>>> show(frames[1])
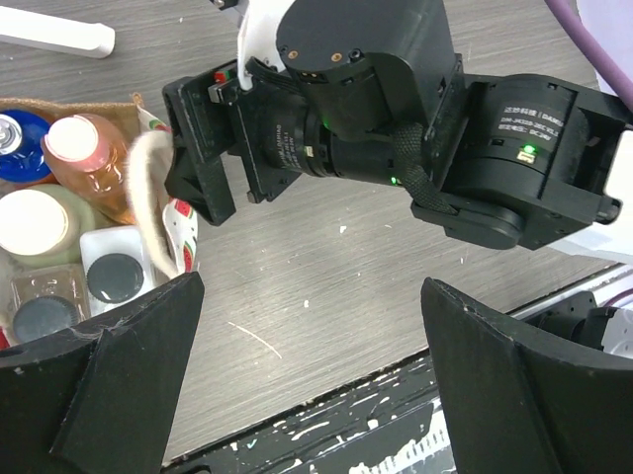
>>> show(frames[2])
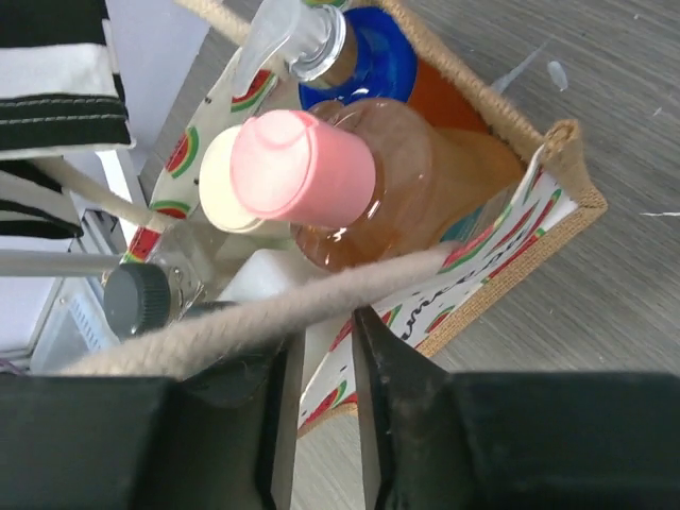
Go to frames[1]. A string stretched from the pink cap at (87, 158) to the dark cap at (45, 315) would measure 10.8 centimeters.
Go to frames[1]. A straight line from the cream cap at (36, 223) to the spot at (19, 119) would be 8.2 centimeters long.
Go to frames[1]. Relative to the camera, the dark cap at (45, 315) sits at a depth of 25.5 centimeters.
